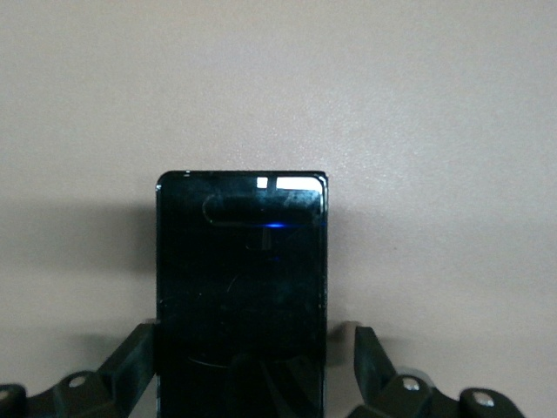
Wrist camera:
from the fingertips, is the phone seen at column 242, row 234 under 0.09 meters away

yes

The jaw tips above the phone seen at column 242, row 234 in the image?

no

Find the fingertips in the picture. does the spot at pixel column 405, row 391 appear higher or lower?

lower

